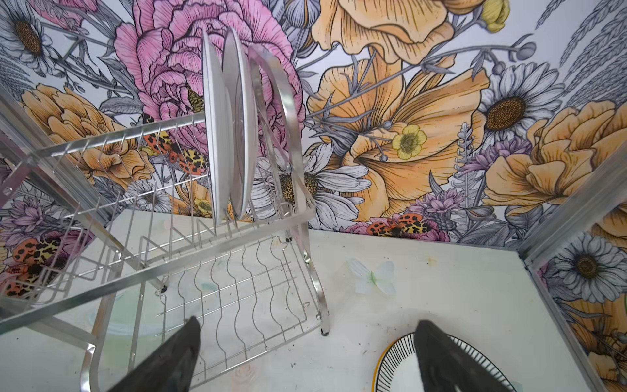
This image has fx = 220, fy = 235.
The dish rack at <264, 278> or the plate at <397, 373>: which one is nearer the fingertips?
the plate
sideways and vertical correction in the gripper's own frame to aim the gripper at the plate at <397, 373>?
right: 14.7 cm, down: 29.2 cm
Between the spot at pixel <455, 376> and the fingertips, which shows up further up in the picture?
the fingertips
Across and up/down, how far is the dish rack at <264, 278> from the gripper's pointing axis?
left: 9.4 cm, down: 28.1 cm
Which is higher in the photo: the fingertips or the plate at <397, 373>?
the fingertips
